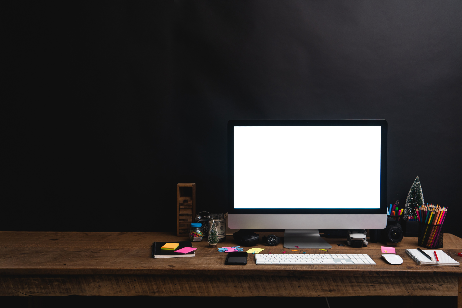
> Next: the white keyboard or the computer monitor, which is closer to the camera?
white keyboard
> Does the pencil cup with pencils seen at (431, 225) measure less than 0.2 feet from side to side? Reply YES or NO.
NO
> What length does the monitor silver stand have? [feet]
0.7
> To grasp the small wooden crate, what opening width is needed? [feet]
0.3
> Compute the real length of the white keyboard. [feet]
1.4
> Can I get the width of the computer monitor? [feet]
2.1
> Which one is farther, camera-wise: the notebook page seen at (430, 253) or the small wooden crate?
small wooden crate
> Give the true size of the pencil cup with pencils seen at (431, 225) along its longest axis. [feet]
0.6
